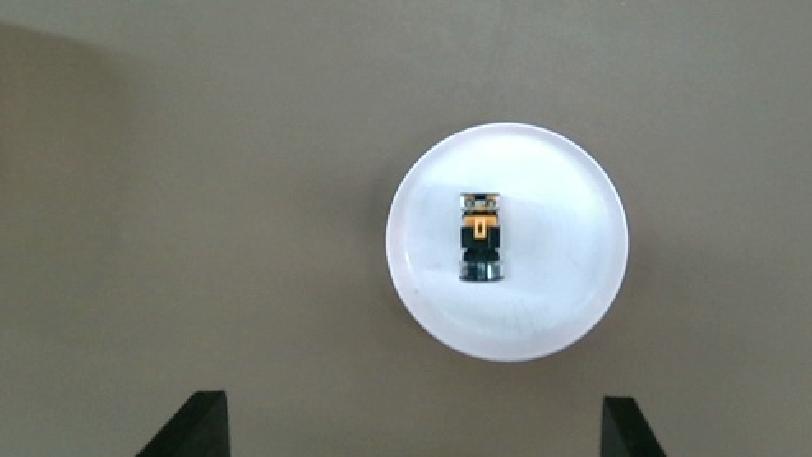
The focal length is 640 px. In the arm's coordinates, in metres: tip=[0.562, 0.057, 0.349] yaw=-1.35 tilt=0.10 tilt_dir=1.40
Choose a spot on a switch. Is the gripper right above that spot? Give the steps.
Switch: pixel (482, 237)
Spot straight below the gripper: (483, 229)
Gap right in the image ≈ 0.000 m
Gap up in the image ≈ -0.006 m
Image right, in the arm's axes = (cos(yaw), sin(yaw)) = (cos(-1.35), sin(-1.35)) = (0.219, -0.976)
Image up, in the arm's axes = (-sin(yaw), cos(yaw)) = (0.976, 0.219)
Move = gap right × image right + gap up × image up = 0.000 × (0.219, -0.976) + (-0.006) × (0.976, 0.219) = (-0.006, -0.001) m
Target = tip + move = (0.562, 0.057) + (-0.006, -0.001) = (0.556, 0.056) m
Length of the move = √((-0.006)² + (-0.001)²) = 0.006 m
Lined up (within 0.02 m)? 0.006 < 0.02, so yes
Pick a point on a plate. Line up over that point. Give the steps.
Plate: pixel (572, 276)
Spot straight below the gripper: (483, 229)
Gap right in the image ≈ 0.068 m
Gap up in the image ≈ -0.042 m
Image right, in the arm's axes = (cos(yaw), sin(yaw)) = (cos(-1.35), sin(-1.35)) = (0.219, -0.976)
Image up, in the arm's axes = (-sin(yaw), cos(yaw)) = (0.976, 0.219)
Move = gap right × image right + gap up × image up = 0.068 × (0.219, -0.976) + (-0.042) × (0.976, 0.219) = (-0.026, -0.076) m
Target = tip + move = (0.562, 0.057) + (-0.026, -0.076) = (0.536, -0.019) m
Length of the move = √((-0.026)² + (-0.076)²) = 0.080 m
Lined up already (within 0.02 m)? 0.080 ≥ 0.02, so no
